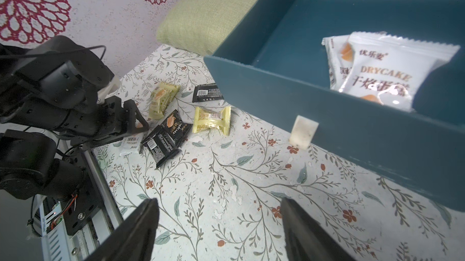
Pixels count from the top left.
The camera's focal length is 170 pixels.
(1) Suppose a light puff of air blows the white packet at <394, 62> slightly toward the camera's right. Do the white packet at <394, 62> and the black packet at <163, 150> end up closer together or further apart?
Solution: further apart
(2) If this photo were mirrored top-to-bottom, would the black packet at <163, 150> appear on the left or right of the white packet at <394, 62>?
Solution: left
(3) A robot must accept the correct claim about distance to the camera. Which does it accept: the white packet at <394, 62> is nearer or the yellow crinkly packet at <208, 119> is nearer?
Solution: the white packet is nearer
